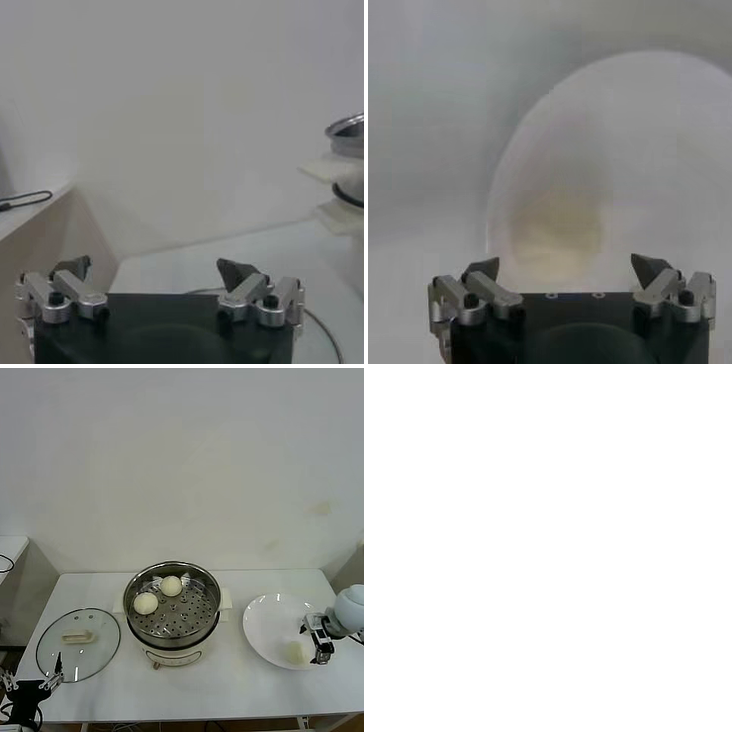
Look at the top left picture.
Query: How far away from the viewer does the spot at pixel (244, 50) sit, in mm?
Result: 648 mm
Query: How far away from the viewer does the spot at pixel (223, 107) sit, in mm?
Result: 671 mm
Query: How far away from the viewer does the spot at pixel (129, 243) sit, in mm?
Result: 738 mm
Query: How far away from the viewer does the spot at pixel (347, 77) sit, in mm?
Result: 647 mm
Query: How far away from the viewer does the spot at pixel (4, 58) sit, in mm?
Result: 678 mm
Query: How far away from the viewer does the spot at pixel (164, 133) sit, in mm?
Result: 688 mm
